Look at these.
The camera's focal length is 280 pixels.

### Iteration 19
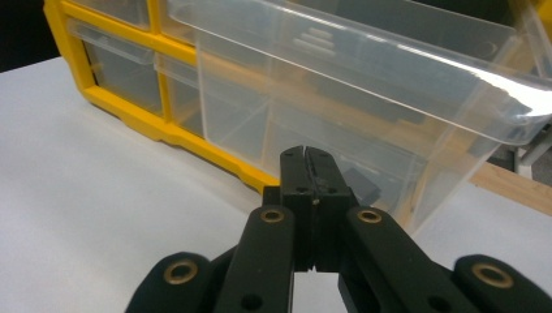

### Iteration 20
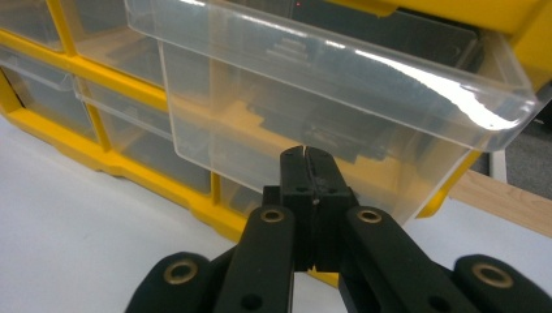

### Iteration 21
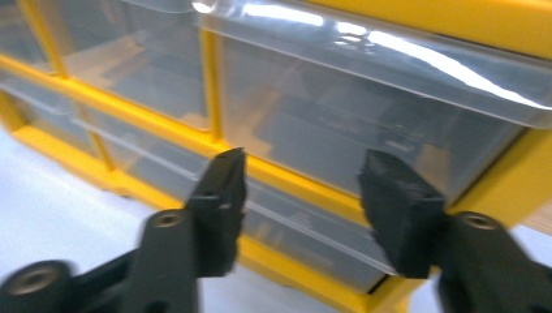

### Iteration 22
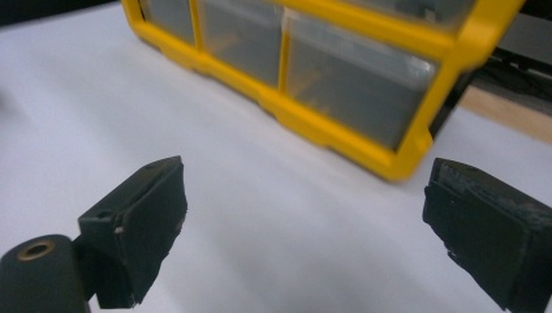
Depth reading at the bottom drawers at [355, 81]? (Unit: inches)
8.3
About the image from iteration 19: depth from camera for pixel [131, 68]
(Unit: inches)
11.4
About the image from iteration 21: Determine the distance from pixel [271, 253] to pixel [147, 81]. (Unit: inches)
5.7
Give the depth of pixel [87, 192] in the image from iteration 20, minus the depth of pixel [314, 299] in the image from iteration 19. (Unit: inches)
1.9
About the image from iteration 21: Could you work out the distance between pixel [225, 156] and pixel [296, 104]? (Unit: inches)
1.7
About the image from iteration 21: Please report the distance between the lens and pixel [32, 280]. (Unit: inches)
2.1
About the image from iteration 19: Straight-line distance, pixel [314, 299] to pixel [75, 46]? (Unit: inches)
13.8
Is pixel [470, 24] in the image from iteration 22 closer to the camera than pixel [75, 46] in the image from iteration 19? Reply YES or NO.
YES.
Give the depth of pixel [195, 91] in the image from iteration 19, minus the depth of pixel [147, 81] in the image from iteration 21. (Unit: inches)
4.1
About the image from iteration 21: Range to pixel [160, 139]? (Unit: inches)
6.9
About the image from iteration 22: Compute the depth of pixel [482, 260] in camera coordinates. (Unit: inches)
2.8
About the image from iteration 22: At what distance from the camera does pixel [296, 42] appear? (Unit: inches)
9.0
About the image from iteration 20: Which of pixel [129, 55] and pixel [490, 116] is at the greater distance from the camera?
pixel [129, 55]
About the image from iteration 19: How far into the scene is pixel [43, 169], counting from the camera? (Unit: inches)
10.7
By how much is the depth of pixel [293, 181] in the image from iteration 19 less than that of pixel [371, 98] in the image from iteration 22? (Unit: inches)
4.8
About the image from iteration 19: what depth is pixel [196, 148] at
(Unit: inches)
11.6
